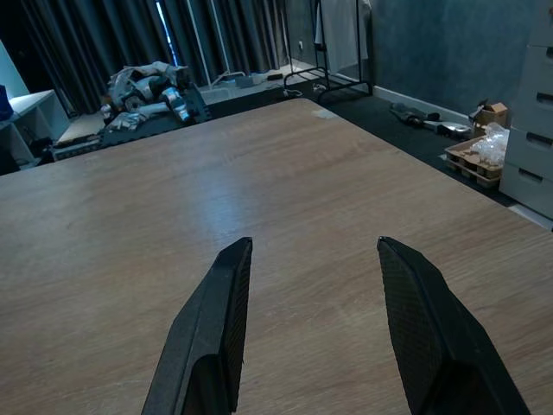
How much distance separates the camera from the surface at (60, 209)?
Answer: about 43.7 cm
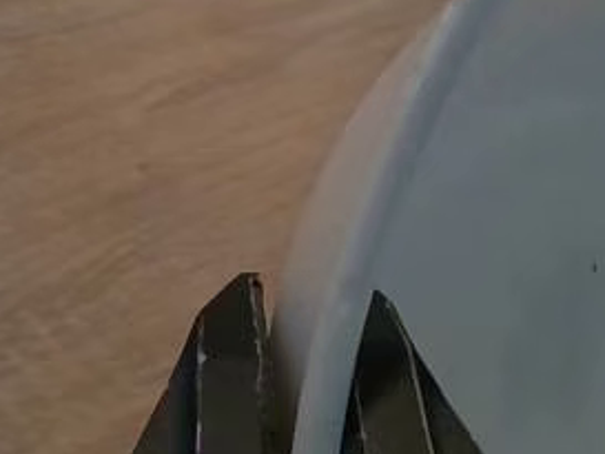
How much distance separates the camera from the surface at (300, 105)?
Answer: about 47.9 cm
